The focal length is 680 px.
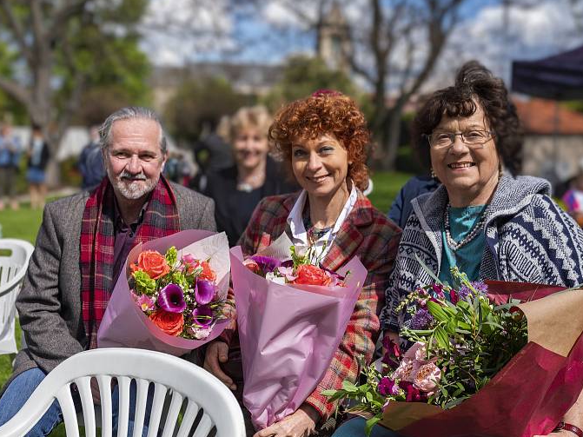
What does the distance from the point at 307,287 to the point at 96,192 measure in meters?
1.34

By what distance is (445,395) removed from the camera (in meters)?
1.87

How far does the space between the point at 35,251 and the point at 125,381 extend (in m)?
1.09

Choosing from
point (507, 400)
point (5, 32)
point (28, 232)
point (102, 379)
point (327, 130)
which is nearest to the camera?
point (507, 400)

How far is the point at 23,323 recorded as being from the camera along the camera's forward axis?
285cm

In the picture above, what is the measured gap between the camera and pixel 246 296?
2288 millimetres

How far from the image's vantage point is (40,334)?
110 inches

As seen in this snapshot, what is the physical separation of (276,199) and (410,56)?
2212 cm

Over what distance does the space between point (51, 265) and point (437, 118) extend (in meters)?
1.70

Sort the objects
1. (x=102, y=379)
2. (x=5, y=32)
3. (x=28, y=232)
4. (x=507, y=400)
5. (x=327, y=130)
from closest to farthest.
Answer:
1. (x=507, y=400)
2. (x=102, y=379)
3. (x=327, y=130)
4. (x=28, y=232)
5. (x=5, y=32)

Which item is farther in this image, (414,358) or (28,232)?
(28,232)

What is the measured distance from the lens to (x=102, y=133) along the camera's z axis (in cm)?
304

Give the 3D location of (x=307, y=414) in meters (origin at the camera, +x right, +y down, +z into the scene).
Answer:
(0.05, 0.68, 2.35)

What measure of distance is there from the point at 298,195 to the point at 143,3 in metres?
23.1

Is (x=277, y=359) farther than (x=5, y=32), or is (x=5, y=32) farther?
(x=5, y=32)

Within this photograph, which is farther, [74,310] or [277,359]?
[74,310]

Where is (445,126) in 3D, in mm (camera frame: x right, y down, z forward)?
(579, -347, 2541)

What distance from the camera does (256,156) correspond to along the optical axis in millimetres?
4633

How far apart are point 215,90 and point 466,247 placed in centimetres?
4197

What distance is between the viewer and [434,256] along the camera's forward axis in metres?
2.52

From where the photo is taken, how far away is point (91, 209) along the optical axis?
9.75ft

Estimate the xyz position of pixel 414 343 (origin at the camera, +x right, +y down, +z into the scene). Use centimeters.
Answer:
(39, 40, 214)

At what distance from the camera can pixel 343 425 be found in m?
2.31
